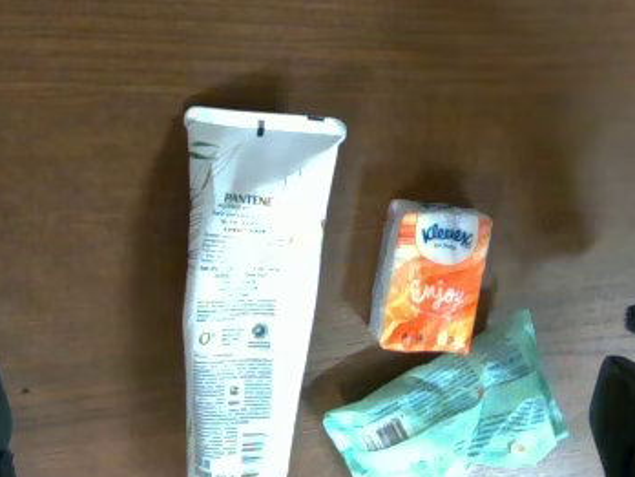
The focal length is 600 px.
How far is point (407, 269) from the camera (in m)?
0.30
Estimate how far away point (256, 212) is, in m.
0.27
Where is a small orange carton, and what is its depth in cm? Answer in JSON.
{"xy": [435, 249], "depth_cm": 29.7}
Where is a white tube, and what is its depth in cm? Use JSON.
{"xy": [260, 154], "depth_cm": 26.9}
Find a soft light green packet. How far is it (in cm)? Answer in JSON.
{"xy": [462, 413], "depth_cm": 31.2}
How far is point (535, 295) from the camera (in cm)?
34.8
